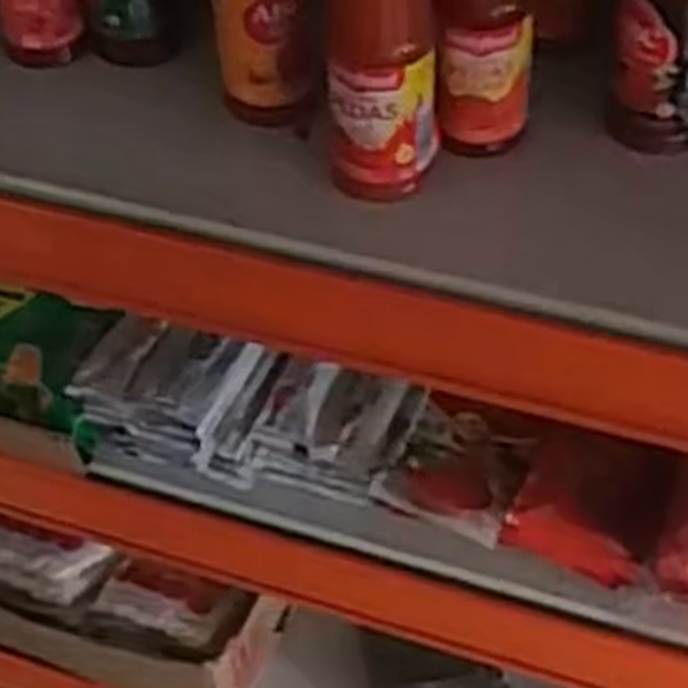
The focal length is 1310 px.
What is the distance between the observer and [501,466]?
0.65 meters

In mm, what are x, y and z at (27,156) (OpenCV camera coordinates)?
(-131, -78, 543)

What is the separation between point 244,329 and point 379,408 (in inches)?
6.26

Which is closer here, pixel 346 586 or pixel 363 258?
pixel 363 258

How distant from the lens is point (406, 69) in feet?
1.53

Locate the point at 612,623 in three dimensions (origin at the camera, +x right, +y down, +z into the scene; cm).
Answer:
(12.6, 13.1, 61.9)

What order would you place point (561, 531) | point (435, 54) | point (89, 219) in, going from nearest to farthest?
point (435, 54), point (89, 219), point (561, 531)

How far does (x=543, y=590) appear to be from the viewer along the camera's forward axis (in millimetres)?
628

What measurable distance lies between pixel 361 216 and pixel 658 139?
12.4 cm

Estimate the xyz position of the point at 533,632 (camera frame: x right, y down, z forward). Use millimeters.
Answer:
(91, 138, 633)

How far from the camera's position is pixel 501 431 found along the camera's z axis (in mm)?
660

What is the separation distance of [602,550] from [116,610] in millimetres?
346

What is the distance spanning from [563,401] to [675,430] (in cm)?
4.1

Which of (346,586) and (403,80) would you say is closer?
(403,80)

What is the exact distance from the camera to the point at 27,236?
1.720 feet

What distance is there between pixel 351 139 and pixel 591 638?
10.88 inches

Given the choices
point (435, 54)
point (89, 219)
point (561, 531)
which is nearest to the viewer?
point (435, 54)

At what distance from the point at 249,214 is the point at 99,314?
0.612 ft

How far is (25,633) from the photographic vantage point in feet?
2.94

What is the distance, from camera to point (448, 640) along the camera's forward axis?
65.0 cm

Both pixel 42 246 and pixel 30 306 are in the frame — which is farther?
pixel 30 306

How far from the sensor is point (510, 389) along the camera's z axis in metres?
0.49

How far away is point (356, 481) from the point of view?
65.3cm
